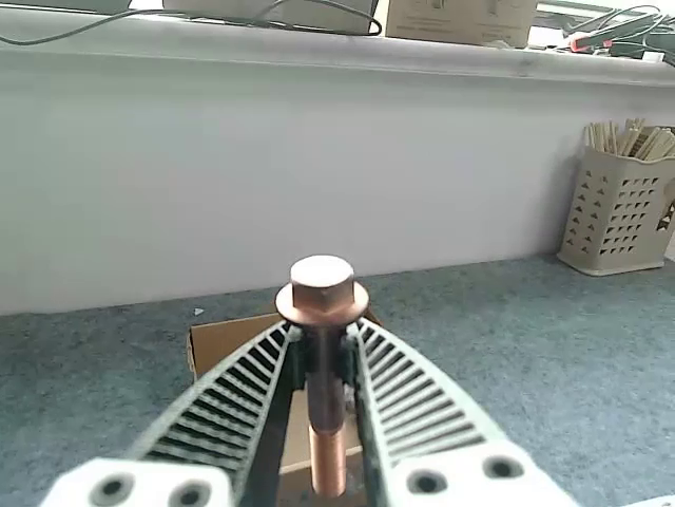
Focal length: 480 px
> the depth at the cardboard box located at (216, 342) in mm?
378
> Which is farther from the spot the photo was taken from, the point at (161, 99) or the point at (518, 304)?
point at (518, 304)
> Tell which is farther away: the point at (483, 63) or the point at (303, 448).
point at (483, 63)
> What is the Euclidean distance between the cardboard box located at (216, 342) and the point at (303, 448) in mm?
106
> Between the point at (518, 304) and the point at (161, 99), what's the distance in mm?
433
